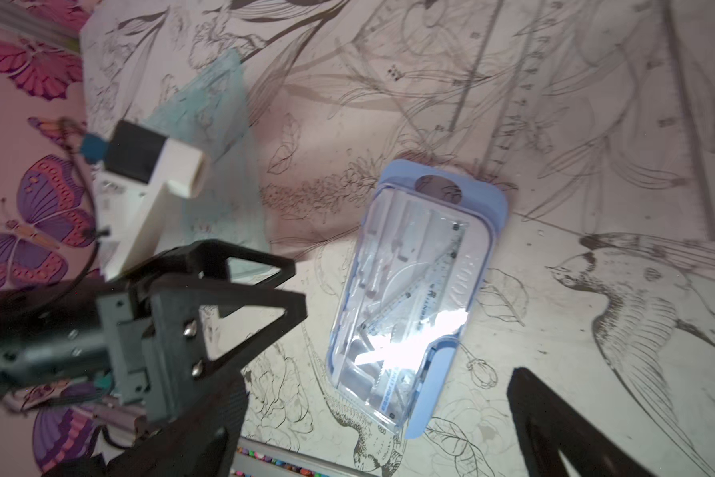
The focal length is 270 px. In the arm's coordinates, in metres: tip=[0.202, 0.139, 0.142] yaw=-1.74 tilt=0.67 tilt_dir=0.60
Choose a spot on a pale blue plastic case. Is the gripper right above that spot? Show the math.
Pale blue plastic case: at (425, 241)
Spot straight below the gripper: (457, 304)
Gap right in the image ≈ -0.026 m
Gap up in the image ≈ 0.043 m
Image right, in the arm's axes = (cos(yaw), sin(yaw)) = (cos(-1.74), sin(-1.74)) = (-0.168, -0.986)
Image up, in the arm's axes = (-sin(yaw), cos(yaw)) = (0.986, -0.168)
Move = gap right · image right + gap up · image up = -0.026 · (-0.168, -0.986) + 0.043 · (0.986, -0.168) = (0.047, 0.018) m
Target = tip + move = (0.202, 0.139) + (0.047, 0.018) = (0.249, 0.157) m
Distance to move = √(0.047² + 0.018²) = 0.050 m
Lined up (within 0.02 m)? 0.050 ≥ 0.02, so no
